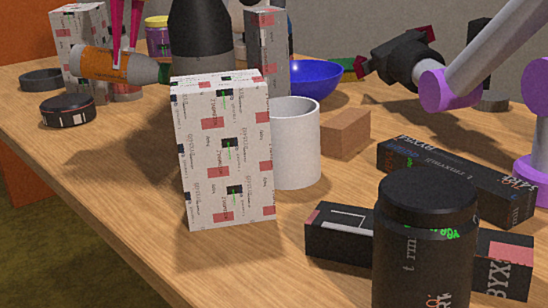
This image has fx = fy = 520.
**What distance is there between the box at pixel 493,187 and the cap at pixel 493,102?**
322 millimetres

**Which of pixel 66,1 or the box at pixel 493,187 is the shorter distance from the camera?**
the box at pixel 493,187

**Which of the cap at pixel 493,102 and the jar at pixel 423,253 is at the front, depth-wise?**
the jar

**What's the straight distance from pixel 66,1 over to the jar at pixel 423,253?**
2373 millimetres

**Tell me how far into the scene pixel 157,25 sits, measured from the camera.**
1149 millimetres

**Between pixel 512,152 and pixel 156,183, how far is it?**
455 millimetres

**What's the range from the camera to pixel 156,183?**
646 millimetres

**Relative to the camera, is pixel 512,152 nearer than pixel 443,263? Write 1 for yes and 0 for no.**
0

